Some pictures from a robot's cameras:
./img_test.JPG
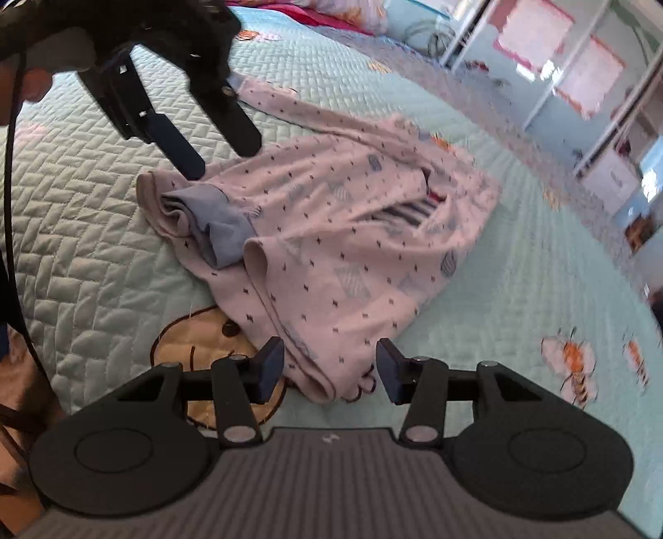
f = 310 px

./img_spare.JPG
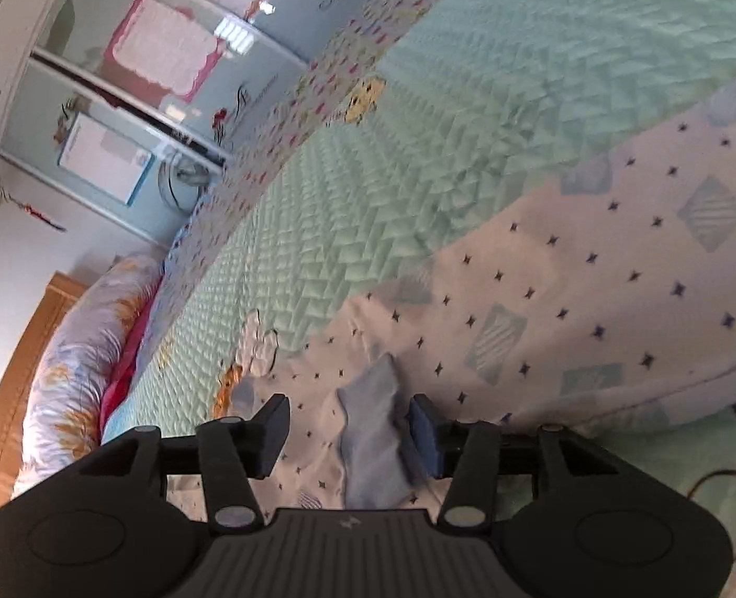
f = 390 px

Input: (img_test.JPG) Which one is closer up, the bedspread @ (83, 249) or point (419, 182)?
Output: The bedspread @ (83, 249).
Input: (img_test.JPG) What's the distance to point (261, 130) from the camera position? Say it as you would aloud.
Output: Thirty-three centimetres.
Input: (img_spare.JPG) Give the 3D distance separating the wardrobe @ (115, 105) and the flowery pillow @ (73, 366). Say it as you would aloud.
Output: One hundred sixty-one centimetres.
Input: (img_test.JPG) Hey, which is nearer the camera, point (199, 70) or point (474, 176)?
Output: Point (199, 70).
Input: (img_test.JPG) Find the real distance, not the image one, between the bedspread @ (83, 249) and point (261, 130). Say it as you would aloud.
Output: Twenty-four centimetres.
